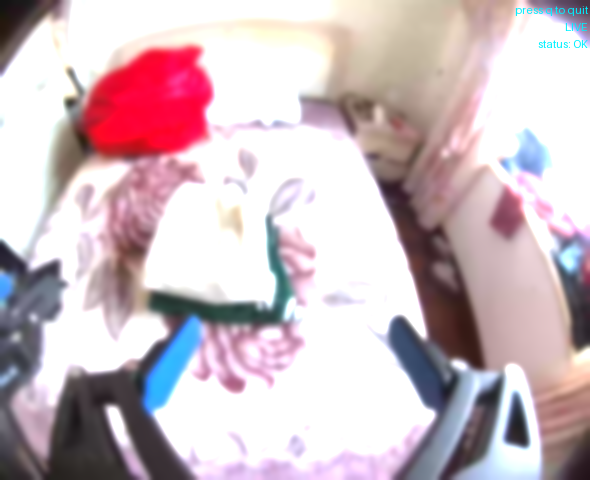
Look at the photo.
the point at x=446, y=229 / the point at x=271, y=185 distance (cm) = 149
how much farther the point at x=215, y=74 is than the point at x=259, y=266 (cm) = 45
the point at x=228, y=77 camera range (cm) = 98
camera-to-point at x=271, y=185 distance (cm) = 83
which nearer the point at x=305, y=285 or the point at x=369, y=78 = point at x=305, y=285
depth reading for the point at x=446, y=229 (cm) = 150
